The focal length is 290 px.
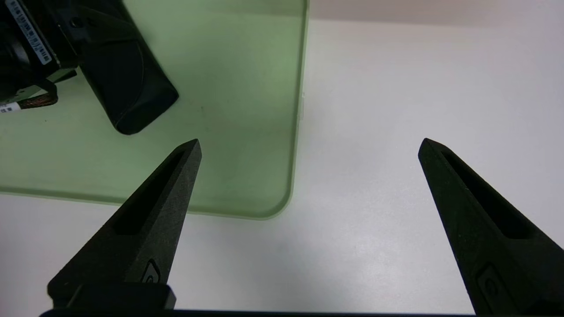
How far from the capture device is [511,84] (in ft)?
1.02

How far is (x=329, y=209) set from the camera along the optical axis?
0.31m

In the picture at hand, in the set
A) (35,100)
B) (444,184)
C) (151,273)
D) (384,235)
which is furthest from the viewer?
(384,235)

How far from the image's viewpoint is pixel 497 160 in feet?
1.00

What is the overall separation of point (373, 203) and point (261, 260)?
5.41 inches

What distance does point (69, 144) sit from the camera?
328mm

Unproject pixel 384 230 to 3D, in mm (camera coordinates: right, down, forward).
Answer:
(108, 76, 308)

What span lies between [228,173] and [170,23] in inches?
7.38

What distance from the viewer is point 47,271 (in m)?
0.32

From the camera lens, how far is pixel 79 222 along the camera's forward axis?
0.32 metres

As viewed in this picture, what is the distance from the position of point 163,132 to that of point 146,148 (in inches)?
1.07

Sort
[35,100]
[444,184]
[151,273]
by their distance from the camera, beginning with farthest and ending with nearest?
[35,100], [444,184], [151,273]

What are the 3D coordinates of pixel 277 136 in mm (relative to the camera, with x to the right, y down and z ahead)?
(-8, -26, 318)

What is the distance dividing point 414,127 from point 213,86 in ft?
0.75

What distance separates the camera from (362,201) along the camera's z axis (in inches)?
12.23

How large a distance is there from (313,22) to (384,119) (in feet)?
0.45

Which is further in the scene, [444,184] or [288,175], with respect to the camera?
[288,175]

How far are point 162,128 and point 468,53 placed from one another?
35.3 centimetres

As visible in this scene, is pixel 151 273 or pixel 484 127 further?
pixel 484 127

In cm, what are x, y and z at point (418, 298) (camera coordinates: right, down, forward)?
(14.3, 14.7, 30.2)

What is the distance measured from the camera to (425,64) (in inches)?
12.44

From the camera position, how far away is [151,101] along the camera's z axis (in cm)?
30.2

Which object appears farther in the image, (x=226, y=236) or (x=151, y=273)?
(x=226, y=236)
